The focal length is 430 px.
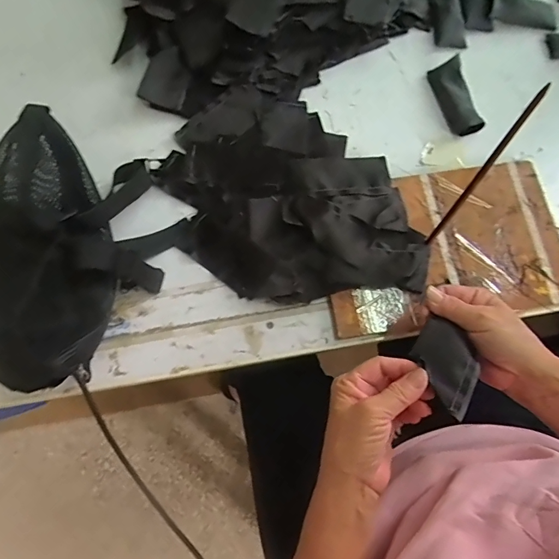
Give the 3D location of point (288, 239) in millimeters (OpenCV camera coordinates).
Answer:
(10, -43, 467)

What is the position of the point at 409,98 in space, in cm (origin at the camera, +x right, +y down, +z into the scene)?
(16.5, -23.1, 54.3)

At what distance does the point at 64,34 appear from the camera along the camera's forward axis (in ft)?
1.906

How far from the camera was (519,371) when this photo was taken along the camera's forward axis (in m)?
0.360

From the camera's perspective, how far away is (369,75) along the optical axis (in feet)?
1.789

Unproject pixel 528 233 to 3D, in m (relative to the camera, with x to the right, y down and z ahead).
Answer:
(0.280, -0.051, 0.478)

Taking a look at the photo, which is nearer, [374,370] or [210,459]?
[374,370]

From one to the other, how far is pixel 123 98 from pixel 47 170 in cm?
17.2

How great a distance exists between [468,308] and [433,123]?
272 millimetres

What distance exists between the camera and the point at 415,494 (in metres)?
0.358

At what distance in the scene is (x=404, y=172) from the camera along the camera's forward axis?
51.9 cm

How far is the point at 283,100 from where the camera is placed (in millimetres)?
530

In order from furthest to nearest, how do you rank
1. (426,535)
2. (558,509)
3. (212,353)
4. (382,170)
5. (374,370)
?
(382,170)
(212,353)
(374,370)
(426,535)
(558,509)

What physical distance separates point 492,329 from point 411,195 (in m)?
0.194

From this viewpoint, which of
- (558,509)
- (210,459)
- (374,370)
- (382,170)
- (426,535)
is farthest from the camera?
(210,459)

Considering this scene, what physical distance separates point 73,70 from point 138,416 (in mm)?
843

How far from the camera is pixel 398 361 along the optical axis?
34.4 cm

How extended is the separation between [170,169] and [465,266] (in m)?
0.357

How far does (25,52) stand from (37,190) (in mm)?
274

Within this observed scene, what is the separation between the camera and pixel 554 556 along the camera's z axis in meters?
0.239

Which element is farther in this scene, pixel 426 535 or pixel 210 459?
pixel 210 459

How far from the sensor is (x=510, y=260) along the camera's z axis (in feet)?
1.552

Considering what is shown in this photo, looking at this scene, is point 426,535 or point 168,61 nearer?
point 426,535
